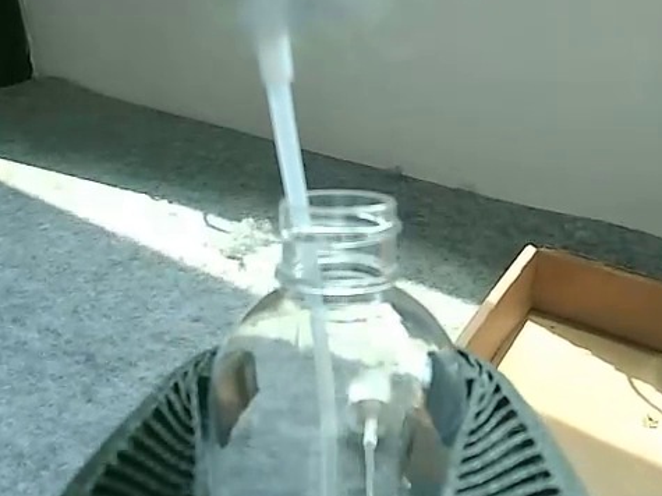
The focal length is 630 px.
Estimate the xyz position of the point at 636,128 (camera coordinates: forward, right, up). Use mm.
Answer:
(412, 204, 80)

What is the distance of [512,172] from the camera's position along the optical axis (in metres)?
0.47

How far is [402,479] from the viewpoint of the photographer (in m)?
0.10

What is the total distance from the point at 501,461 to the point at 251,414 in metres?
0.04

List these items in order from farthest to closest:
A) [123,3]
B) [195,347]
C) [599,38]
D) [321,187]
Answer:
1. [123,3]
2. [321,187]
3. [599,38]
4. [195,347]

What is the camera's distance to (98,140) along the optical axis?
0.58 meters

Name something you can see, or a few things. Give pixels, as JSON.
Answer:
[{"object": "bottle", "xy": [335, 247]}]

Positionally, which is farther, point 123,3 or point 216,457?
point 123,3

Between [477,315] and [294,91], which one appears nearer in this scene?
[477,315]

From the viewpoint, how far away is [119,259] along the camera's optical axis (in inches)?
16.03

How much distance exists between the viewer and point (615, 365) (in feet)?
1.05

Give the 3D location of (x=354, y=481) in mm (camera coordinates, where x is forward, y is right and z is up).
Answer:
(102, 4, -38)

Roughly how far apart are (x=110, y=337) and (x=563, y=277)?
0.25 metres

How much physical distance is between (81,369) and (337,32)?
32.2 cm

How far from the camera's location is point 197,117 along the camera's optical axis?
628 mm

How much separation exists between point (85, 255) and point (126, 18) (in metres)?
0.31

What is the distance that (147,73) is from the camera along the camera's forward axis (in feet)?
2.09

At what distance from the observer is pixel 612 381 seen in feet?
1.02
